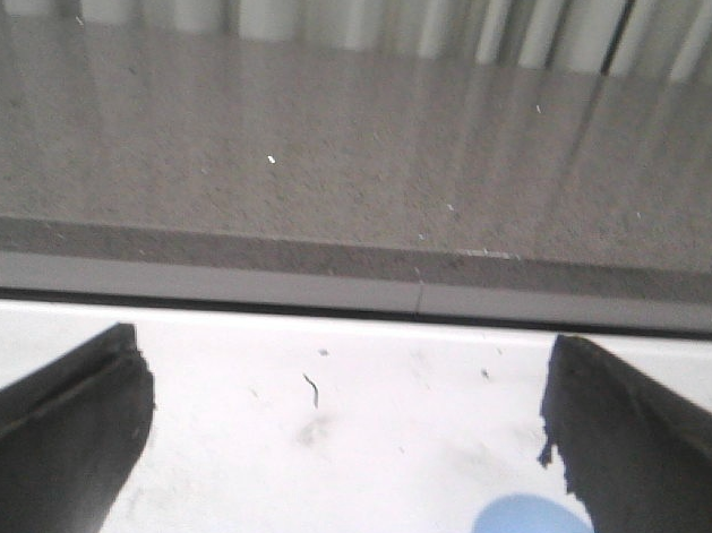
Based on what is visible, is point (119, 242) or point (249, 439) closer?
point (249, 439)

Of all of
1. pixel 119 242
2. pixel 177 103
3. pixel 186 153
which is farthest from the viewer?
pixel 177 103

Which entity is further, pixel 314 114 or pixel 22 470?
pixel 314 114

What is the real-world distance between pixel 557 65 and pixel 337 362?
83.8 centimetres

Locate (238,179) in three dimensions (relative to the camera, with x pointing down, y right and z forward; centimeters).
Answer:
(-8.9, -12.0, 56.4)

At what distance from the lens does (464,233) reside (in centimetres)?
52.2

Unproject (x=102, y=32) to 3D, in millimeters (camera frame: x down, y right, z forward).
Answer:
(-404, -437, 948)

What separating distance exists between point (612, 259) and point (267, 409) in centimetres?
33.4

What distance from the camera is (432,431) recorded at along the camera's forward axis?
17.97 inches

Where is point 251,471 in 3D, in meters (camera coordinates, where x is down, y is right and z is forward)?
(0.149, -0.076, 0.413)

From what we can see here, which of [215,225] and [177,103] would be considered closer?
[215,225]

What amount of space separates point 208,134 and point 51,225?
22.3 centimetres

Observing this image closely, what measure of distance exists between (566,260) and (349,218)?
0.201m

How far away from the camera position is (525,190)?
1.980 feet

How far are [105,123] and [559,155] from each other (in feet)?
1.793

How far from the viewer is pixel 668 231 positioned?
56.1 centimetres

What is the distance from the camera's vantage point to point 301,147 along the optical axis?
0.639 metres

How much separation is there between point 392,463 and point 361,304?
0.164 meters

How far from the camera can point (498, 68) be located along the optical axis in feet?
3.315

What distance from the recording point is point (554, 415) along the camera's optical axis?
0.100 meters

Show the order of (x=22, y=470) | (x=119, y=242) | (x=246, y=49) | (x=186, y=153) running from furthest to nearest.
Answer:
(x=246, y=49) > (x=186, y=153) > (x=119, y=242) > (x=22, y=470)

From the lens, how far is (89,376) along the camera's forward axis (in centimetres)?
8.3

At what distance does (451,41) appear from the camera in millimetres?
1035
